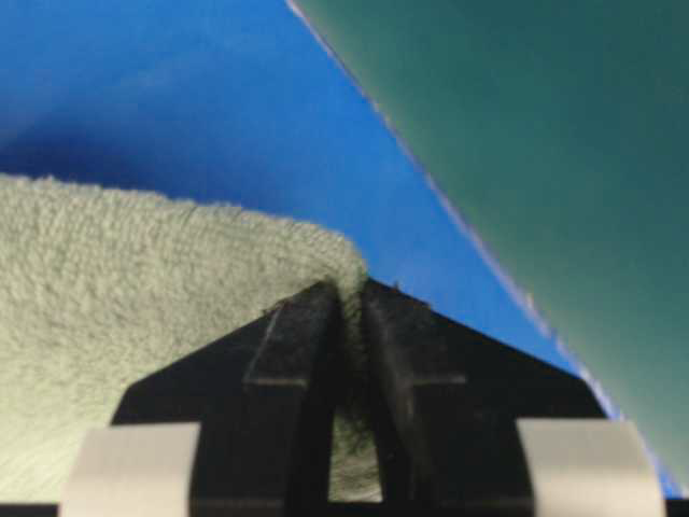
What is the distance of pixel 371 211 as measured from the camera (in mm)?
290

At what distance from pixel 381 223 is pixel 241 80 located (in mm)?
81

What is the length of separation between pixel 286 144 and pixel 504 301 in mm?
114

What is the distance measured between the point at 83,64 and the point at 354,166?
4.41 inches

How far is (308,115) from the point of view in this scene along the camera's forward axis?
28.8cm

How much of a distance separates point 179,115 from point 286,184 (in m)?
0.049

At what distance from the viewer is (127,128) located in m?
0.266

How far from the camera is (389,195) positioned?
0.962 feet

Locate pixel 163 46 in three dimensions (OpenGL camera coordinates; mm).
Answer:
(-70, 87, -275)

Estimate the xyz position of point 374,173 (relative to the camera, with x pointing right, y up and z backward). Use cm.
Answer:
(1.4, 4.0, -29.3)

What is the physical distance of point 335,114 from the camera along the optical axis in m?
0.292

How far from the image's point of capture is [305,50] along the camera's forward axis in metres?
0.292

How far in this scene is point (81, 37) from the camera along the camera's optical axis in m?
0.266

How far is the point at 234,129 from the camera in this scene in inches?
10.97

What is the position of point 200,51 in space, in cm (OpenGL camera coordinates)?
(-5.6, 8.7, -28.0)

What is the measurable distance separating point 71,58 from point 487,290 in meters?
0.191

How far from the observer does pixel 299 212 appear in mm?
281
